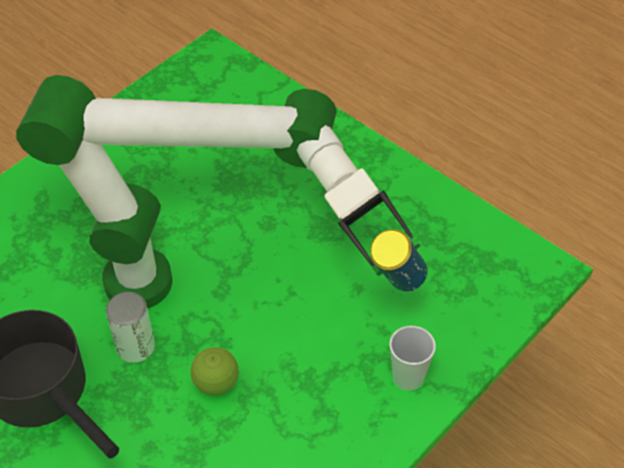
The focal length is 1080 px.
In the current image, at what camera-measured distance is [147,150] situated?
2134 mm

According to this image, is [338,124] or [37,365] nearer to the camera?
[37,365]

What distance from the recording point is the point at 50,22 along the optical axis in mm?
3674

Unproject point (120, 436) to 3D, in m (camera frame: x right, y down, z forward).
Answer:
(-0.310, 0.327, 1.744)

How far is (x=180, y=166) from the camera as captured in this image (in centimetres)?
210.8

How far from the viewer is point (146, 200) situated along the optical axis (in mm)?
1787

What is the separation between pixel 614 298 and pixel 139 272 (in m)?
1.58

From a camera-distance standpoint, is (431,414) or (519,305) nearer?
(431,414)

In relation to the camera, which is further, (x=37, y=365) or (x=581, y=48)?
(x=581, y=48)

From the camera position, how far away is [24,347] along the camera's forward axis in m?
1.84

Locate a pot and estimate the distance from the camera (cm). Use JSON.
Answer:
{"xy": [40, 366], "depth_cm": 182.2}

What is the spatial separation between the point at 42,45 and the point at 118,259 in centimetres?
201.4

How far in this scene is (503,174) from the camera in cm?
323.8

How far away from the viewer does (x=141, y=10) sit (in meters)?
3.71

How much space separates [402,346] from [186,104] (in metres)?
0.53

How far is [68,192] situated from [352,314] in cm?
60.7

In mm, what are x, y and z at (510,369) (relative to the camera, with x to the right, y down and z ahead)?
(518, 353, 2815)

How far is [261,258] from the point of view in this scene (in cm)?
196.6
